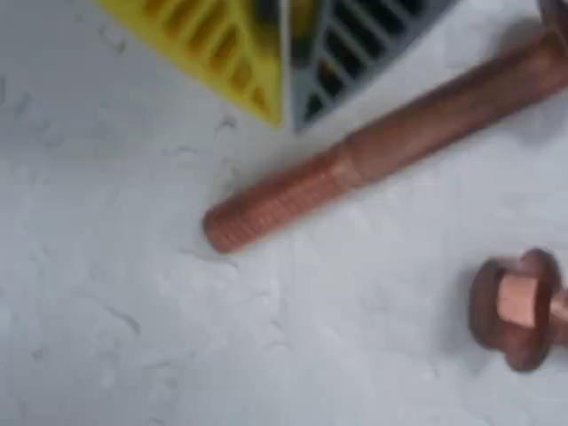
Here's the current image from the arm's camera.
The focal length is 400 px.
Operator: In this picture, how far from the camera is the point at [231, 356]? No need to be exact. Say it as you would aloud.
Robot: fifteen centimetres
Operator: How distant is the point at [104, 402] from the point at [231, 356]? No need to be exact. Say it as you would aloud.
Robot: five centimetres
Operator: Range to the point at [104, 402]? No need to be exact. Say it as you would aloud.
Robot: fourteen centimetres
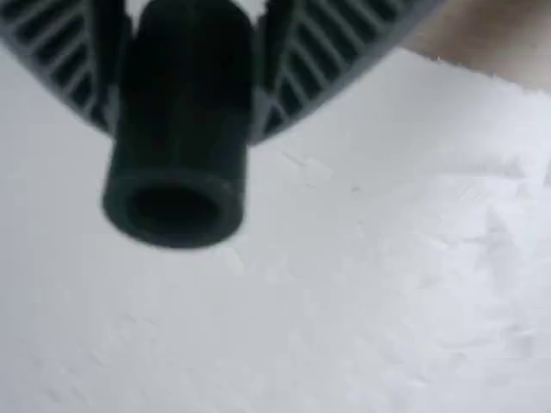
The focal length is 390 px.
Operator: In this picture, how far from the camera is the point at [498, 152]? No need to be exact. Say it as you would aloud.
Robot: twenty-five centimetres
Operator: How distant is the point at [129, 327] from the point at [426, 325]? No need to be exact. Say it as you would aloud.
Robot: twenty-one centimetres
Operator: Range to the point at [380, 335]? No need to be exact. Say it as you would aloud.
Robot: twenty-seven centimetres
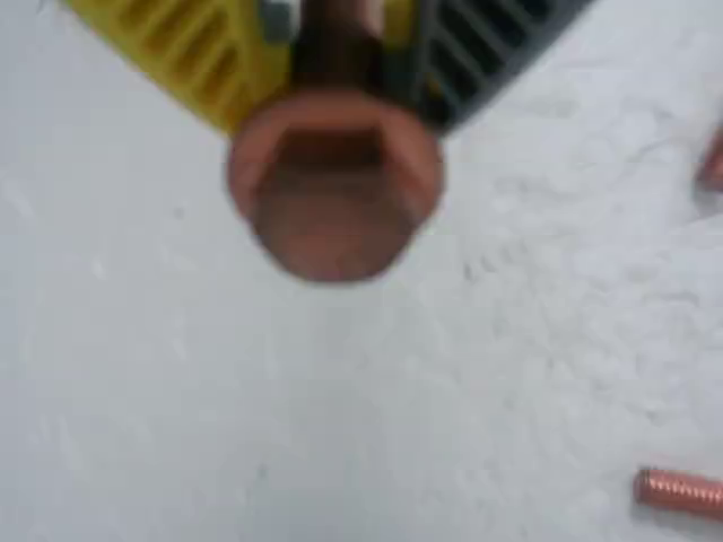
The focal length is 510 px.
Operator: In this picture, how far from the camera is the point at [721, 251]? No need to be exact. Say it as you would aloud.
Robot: twenty-four centimetres
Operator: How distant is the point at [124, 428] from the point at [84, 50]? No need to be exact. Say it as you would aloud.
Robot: nineteen centimetres
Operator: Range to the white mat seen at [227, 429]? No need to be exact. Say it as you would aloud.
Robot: twenty-five centimetres
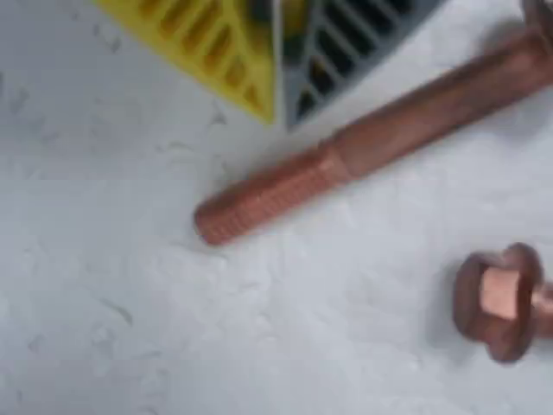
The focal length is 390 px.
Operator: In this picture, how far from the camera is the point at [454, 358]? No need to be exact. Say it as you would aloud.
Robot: fifteen centimetres
